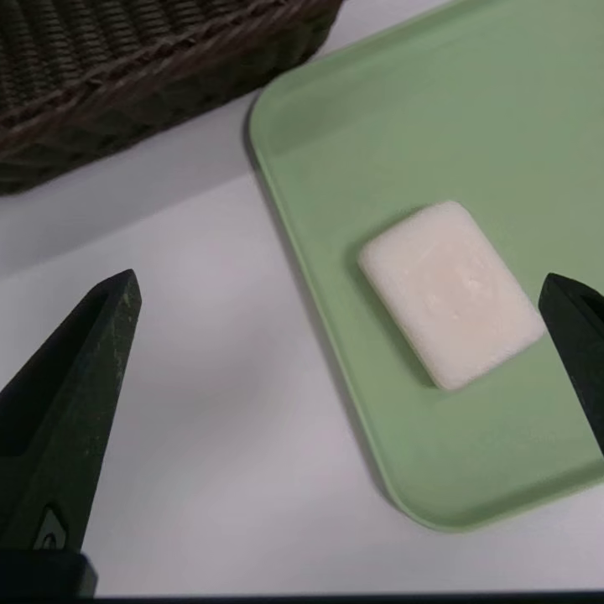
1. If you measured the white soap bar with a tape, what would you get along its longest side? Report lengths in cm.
8.4
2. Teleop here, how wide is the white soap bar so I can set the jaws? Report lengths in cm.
6.0
